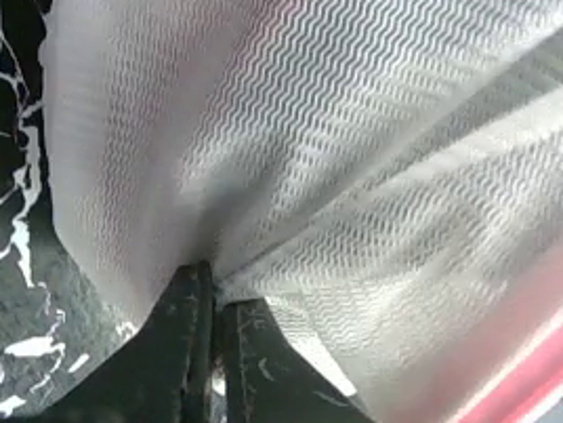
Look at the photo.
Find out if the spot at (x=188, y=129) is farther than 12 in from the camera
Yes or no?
No.
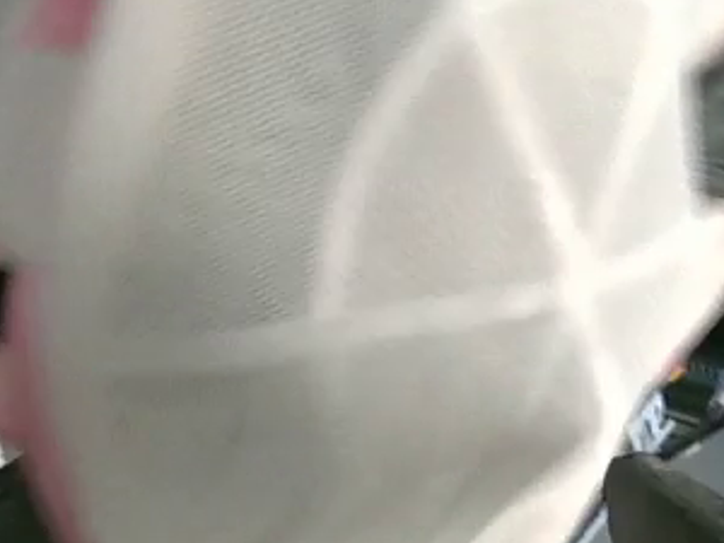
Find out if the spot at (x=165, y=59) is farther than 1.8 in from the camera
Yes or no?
Yes.
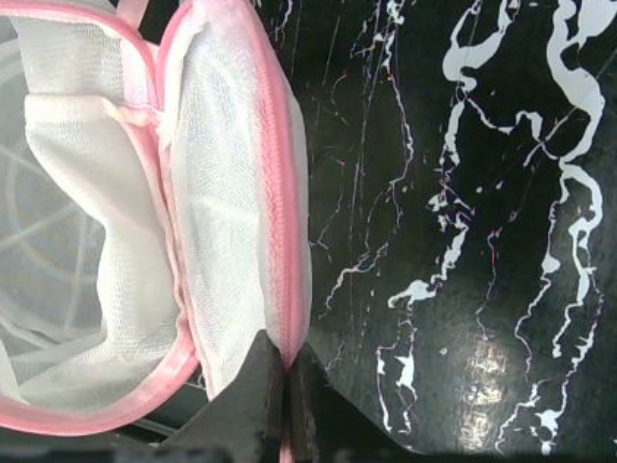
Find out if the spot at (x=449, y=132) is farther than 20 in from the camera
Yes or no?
No.
